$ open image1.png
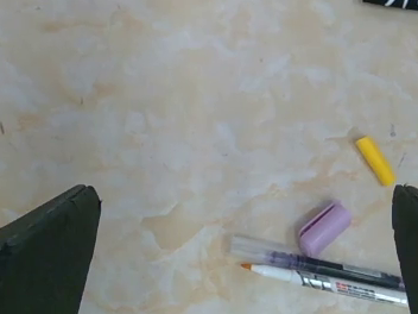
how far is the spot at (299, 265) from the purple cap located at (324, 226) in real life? 33 mm
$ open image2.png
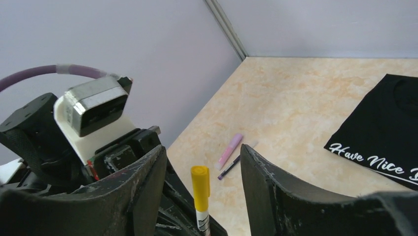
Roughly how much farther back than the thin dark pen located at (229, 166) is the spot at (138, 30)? 130 mm
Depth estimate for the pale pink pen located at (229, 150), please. 589 mm
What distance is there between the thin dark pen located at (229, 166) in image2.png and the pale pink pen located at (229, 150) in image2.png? 48 mm
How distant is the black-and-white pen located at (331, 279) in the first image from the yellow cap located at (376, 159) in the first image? 96 mm
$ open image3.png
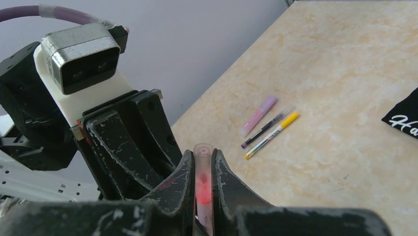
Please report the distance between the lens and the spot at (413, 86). 389 mm
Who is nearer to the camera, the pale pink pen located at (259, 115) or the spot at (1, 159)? the spot at (1, 159)
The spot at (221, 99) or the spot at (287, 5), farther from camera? the spot at (287, 5)
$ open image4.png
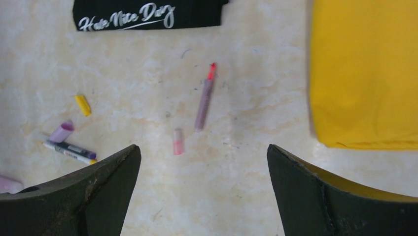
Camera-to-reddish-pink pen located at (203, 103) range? 320 mm
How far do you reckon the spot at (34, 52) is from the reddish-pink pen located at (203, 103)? 369 mm
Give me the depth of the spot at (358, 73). 250 mm
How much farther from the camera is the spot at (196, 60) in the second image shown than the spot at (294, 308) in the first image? 464 mm
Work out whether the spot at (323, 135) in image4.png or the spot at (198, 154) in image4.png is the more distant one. the spot at (198, 154) in image4.png
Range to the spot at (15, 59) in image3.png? 218 mm
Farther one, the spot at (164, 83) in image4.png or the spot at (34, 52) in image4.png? the spot at (34, 52) in image4.png
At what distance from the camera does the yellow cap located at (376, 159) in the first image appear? 384 mm
